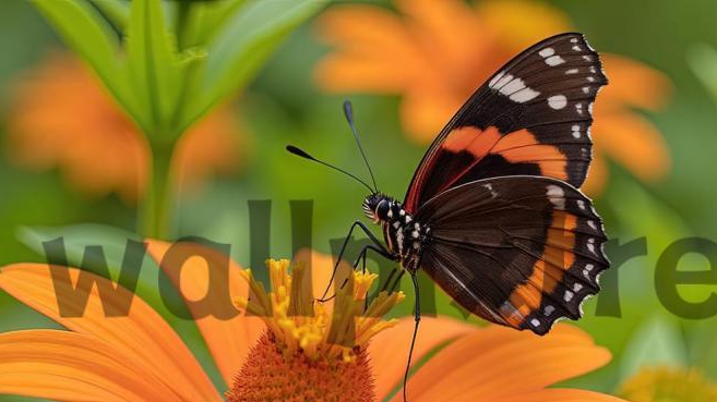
far object the butterfly vs the blurred orange flower at (102, 133):
The blurred orange flower
true width of the butterfly:
4.7cm
